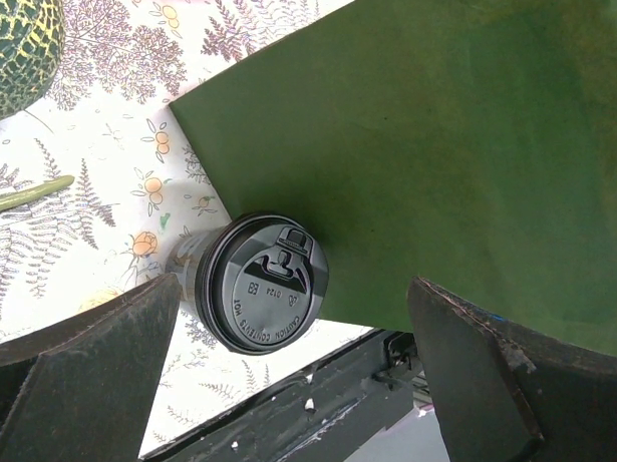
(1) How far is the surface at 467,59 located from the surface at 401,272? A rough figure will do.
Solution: 5 inches
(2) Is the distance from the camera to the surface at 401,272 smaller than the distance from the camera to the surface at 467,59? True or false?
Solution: False
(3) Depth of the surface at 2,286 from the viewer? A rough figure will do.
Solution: 9 inches
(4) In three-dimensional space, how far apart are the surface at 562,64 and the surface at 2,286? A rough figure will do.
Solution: 12 inches
